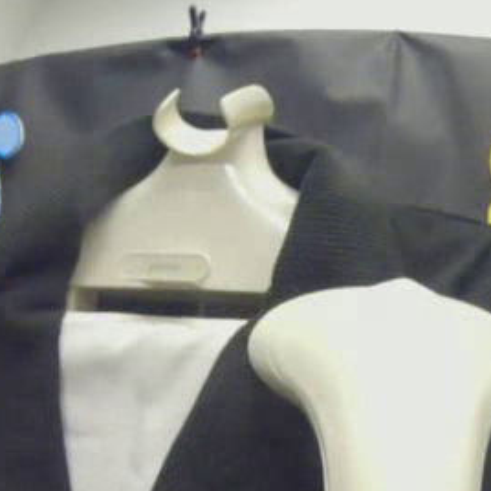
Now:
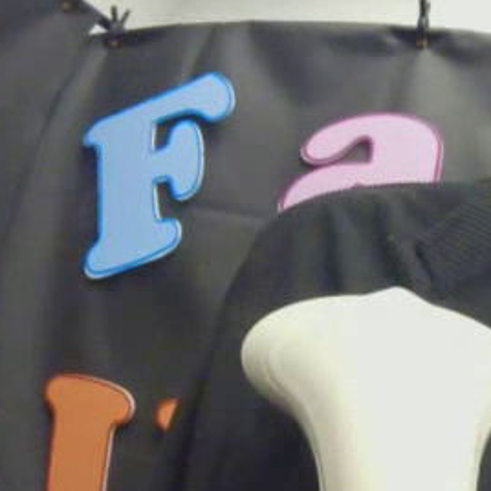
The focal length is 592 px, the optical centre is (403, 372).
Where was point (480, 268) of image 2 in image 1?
[1, 274]
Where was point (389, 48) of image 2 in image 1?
[164, 62]
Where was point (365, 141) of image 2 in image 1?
hidden
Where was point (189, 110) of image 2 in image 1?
out of view
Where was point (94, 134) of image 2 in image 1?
out of view
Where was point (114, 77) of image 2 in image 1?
out of view
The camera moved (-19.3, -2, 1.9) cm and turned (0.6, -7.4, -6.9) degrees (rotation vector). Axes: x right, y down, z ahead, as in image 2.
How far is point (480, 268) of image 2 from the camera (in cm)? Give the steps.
In image 1: (1, 274)
Lens distortion: too large to triangulate
Estimated depth ≈ 24.2 cm
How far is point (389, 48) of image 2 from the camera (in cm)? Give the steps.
In image 1: (164, 62)
Lens distortion: too large to triangulate
Estimated depth ≈ 80.0 cm
